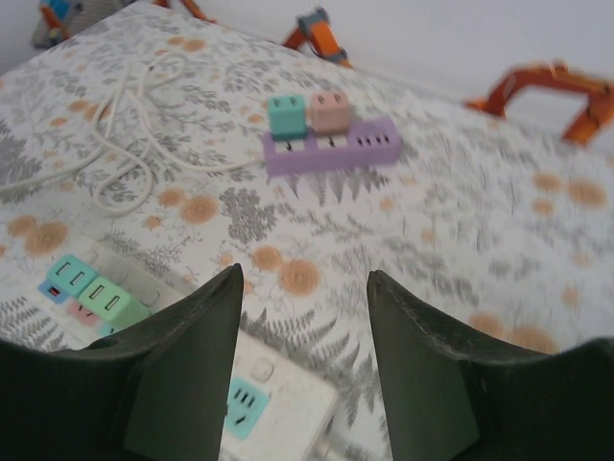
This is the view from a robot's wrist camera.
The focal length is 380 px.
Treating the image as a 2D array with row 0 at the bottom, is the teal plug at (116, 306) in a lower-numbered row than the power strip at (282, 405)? no
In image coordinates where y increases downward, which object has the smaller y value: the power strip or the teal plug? the teal plug
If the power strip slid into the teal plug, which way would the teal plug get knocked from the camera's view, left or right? left
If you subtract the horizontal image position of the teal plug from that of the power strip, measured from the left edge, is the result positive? yes
